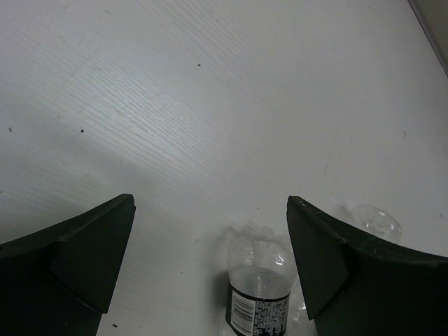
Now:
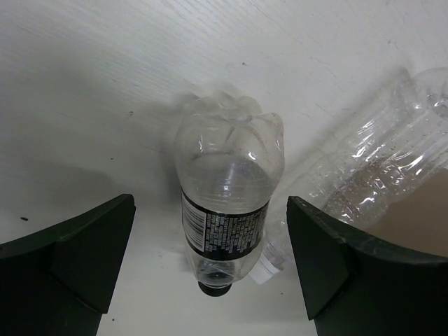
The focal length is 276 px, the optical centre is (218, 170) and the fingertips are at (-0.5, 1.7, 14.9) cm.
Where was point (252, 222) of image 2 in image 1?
[283, 307]
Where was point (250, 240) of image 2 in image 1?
[282, 323]
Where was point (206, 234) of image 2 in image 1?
[254, 319]
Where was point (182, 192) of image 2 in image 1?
[233, 290]
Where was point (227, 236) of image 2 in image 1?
[269, 319]
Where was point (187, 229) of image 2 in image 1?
[236, 320]
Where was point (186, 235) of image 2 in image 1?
[233, 327]
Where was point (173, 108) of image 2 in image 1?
[220, 236]
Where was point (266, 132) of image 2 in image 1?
[281, 246]
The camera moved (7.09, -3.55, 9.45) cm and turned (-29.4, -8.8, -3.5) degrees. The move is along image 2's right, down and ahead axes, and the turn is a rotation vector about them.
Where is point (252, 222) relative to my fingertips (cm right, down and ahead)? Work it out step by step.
Match in image 1: (283, 307)
Lens distortion: small
Without the rotation = (283, 307) rotated by (29.4, 8.8, 3.5) degrees = (317, 162)
Disparity in x = 317 - 252 = 65 px
Pixels from centre = 317 - 218 = 99 px
Depth = (focal length × move right - pixels from centre × move ahead) / disparity = (276 × 7.09 - 99 × 9.45) / 65 = (1956.84 - 935.55) / 65 = 1021.29 / 65 = 15.7 cm
Right of the camera = (x - centre x) × depth / focal length = (252 - 218) × 15.7 / 276 = 1.9 cm
Down from the camera = (y - centre y) × depth / focal length = (222 - 170) × 15.7 / 276 = 3.0 cm
From the fingertips = (right, down, depth) - fingertips = (1.9, 3.0, 15.7) - (-0.5, 1.7, 14.9) = (2.4, 1.3, 0.8) cm
Between the fingers? maybe
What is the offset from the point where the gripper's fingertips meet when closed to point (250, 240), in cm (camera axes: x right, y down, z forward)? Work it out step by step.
Match in image 1: (282, 323)
Lens distortion: small
Without the rotation = (282, 323) rotated by (29.4, 8.8, 3.5) degrees = (313, 175)
Disparity in y = 175 - 240 = -65 px
Pixels from centre = 175 - 170 = 5 px
Depth = (focal length × move down - pixels from centre × move ahead) / disparity = (276 × (-3.55) - 5 × 9.45) / (-65) = (-979.8 - 47.25) / (-65) = -1027.05 / (-65) = 15.8 cm
Right of the camera = (x - centre x) × depth / focal length = (250 - 218) × 15.8 / 276 = 1.8 cm
Down from the camera = (y - centre y) × depth / focal length = (240 - 170) × 15.8 / 276 = 4.0 cm
From the fingertips = (right, down, depth) - fingertips = (1.8, 4.0, 15.8) - (-0.5, 1.7, 14.9) = (2.3, 2.3, 0.9) cm
Between the fingers? no
